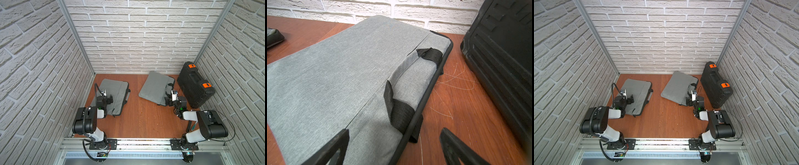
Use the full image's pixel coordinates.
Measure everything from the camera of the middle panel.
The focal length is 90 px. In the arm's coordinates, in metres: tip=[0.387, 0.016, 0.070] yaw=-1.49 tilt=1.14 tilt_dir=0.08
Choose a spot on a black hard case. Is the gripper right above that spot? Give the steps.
Black hard case: at (503, 49)
Spot straight below the gripper: (397, 140)
Error right in the picture ≈ 0.182 m
Error up in the picture ≈ 0.121 m
Picture right, in the arm's axes = (cos(yaw), sin(yaw)) = (cos(-1.49), sin(-1.49)) = (0.081, -0.997)
Picture up, in the arm's axes = (-sin(yaw), cos(yaw)) = (0.997, 0.081)
Move = error right · picture right + error up · picture up = 0.182 · (0.081, -0.997) + 0.121 · (0.997, 0.081) = (0.135, -0.172) m
Goal = tip + move = (0.387, 0.016) + (0.135, -0.172) = (0.522, -0.156) m
Length of the move = √(0.135² + (-0.172)²) = 0.219 m
Lined up (within 0.02 m)? 0.219 ≥ 0.02, so no
